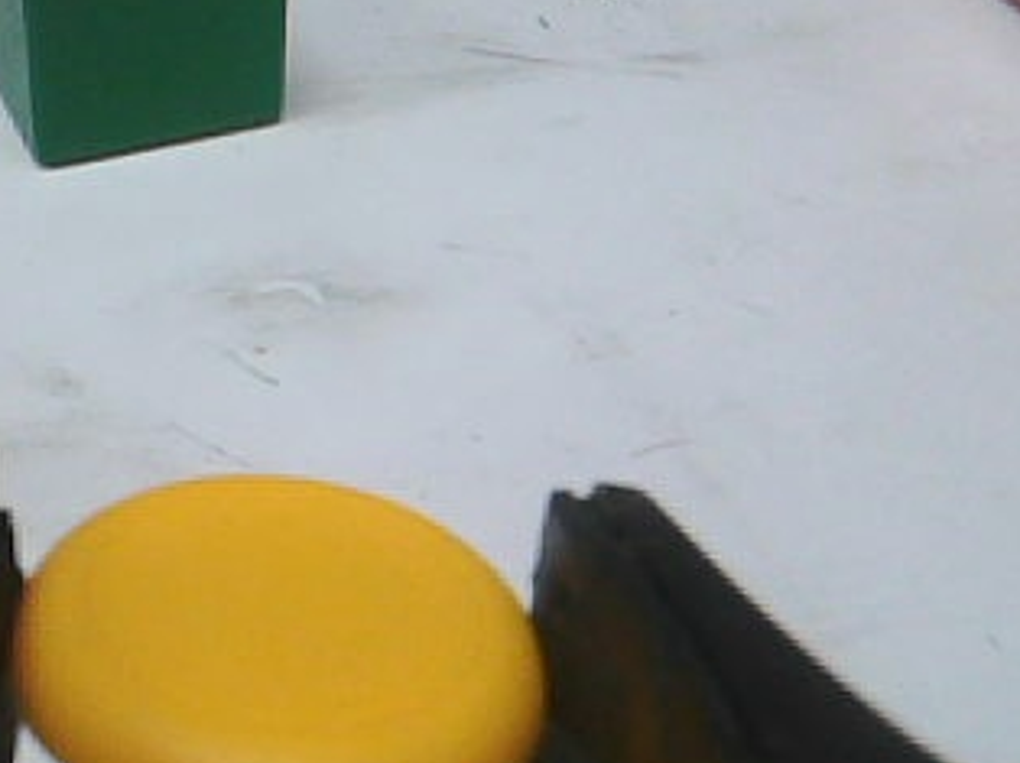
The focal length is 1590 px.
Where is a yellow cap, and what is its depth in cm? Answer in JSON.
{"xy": [280, 667], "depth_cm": 10.2}
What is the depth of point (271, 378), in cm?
24.8
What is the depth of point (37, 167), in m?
0.291
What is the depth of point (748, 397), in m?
0.249
